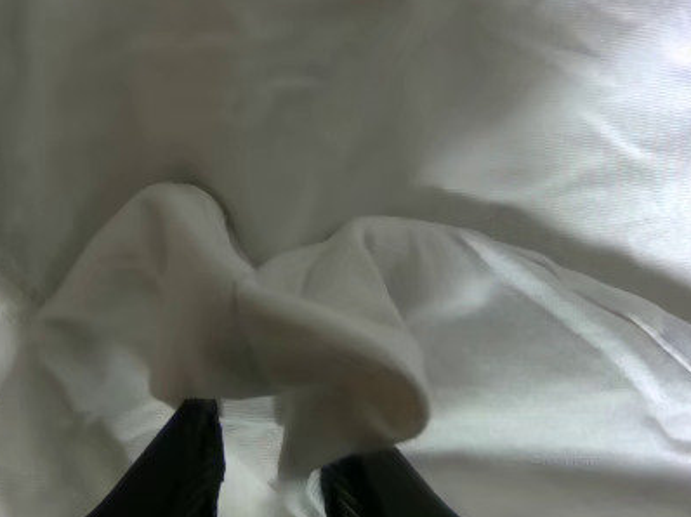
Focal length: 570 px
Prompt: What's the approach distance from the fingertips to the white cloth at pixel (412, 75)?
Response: 0.035 meters

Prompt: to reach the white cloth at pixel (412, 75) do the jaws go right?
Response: yes

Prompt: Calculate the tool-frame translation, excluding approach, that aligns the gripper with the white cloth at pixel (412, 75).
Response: right: 0.027 meters, up: 0.051 meters

